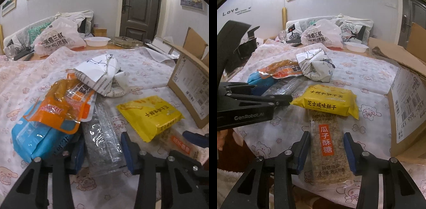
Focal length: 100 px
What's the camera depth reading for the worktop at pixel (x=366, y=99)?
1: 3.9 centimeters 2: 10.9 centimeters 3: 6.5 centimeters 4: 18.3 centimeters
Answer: 4
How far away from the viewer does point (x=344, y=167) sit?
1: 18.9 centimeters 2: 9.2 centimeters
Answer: 2
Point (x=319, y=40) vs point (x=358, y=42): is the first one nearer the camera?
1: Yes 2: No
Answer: 1
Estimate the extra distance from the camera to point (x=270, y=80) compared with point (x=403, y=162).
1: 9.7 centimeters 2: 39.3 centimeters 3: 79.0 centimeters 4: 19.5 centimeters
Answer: 1
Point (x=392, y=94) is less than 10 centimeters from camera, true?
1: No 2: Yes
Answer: 1
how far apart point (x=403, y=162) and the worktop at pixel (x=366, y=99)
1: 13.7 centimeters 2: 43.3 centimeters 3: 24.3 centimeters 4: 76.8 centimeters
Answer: 1
